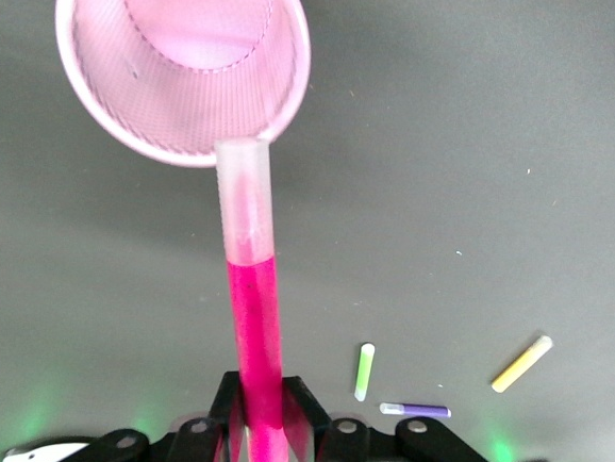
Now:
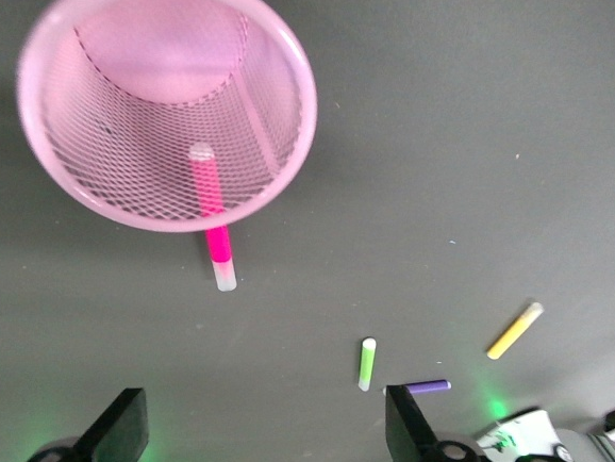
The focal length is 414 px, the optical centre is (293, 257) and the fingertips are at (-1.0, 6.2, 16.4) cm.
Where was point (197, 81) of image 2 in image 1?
[223, 50]
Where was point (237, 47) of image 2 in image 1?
[262, 22]
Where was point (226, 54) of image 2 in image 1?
[251, 28]
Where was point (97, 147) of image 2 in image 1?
[122, 83]
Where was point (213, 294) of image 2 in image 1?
[217, 270]
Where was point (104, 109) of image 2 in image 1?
[135, 58]
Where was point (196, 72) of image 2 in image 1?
[222, 42]
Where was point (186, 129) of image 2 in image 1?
[206, 91]
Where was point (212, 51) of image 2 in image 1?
[239, 23]
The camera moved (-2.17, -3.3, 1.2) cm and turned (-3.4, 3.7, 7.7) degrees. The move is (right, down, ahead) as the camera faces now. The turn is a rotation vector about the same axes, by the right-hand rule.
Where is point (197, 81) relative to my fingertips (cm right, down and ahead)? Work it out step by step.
Match in image 1: (223, 50)
Lens distortion: small
With the camera's turn undone = (223, 50) rotated by (3.4, -3.7, -7.7) degrees = (162, 29)
Parallax in y = 29 - 81 = -52 px
Pixels from centre = 29 - 257 = -228 px
Depth = (focal length * move down - pixels from centre * move ahead) / parallax = (414 * (-3.3) - (-228) * 1.2) / (-52) = (-1366.2 - (-273.6)) / (-52) = -1092.6 / (-52) = 21.0 cm
Right of the camera = (x - centre x) * depth / focal length = (197 - 293) * 21.0 / 414 = -4.9 cm
Down from the camera = (y - centre y) * depth / focal length = (81 - 257) * 21.0 / 414 = -8.9 cm
From the fingertips = (right, down, depth) - fingertips = (-4.9, -8.9, 21.0) - (-1.0, 6.2, 16.4) = (-3.9, -15.1, 4.6) cm
Between the fingers? no
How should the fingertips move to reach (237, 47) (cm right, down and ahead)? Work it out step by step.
Match in image 1: (262, 22)
Lens distortion: small
With the camera's turn undone = (262, 22) rotated by (3.4, -3.7, -7.7) degrees = (199, -6)
Parallax in y = -6 - 47 = -53 px
Pixels from centre = -6 - 257 = -263 px
Depth = (focal length * move down - pixels from centre * move ahead) / parallax = (414 * (-3.3) - (-263) * 1.2) / (-53) = (-1366.2 - (-315.6)) / (-53) = -1050.6 / (-53) = 19.8 cm
Right of the camera ≈ -2.7 cm
Down from the camera ≈ -10.2 cm
From the fingertips = (right, down, depth) - fingertips = (-2.7, -10.2, 19.8) - (-1.0, 6.2, 16.4) = (-1.7, -16.4, 3.4) cm
Between the fingers? no
